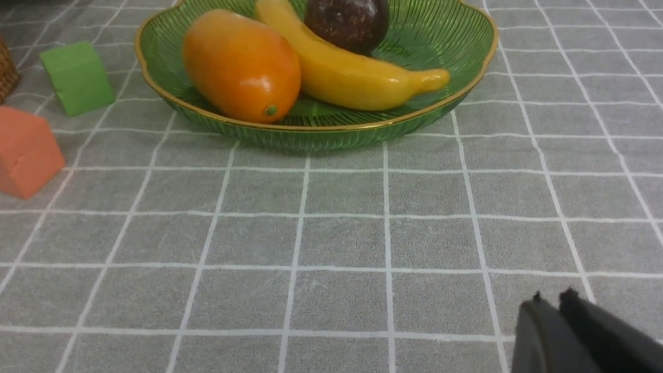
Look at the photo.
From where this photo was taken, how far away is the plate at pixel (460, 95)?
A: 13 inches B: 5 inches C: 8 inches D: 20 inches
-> A
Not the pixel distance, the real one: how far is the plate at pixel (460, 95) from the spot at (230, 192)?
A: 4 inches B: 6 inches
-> B
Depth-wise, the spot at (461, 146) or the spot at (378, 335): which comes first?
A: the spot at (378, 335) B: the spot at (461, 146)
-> A
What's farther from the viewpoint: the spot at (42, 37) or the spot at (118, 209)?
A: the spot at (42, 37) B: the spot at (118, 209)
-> A
